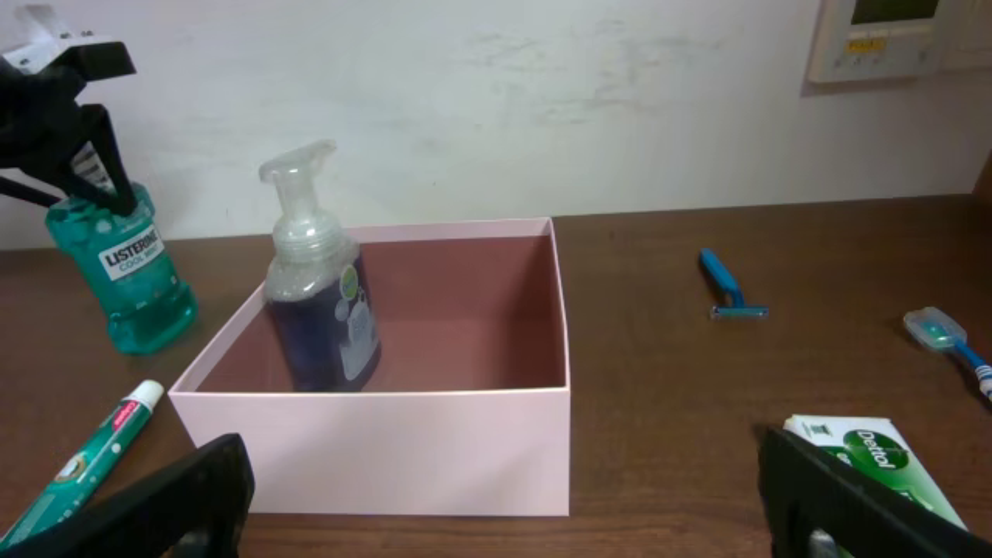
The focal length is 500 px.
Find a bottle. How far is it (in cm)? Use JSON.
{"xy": [318, 299], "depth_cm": 31.7}
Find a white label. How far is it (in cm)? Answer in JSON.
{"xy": [132, 254], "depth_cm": 40.2}
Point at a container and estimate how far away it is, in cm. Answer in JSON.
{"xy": [439, 444], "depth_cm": 23.8}
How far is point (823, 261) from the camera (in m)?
0.486
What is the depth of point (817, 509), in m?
0.077
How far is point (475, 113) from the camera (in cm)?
56.7
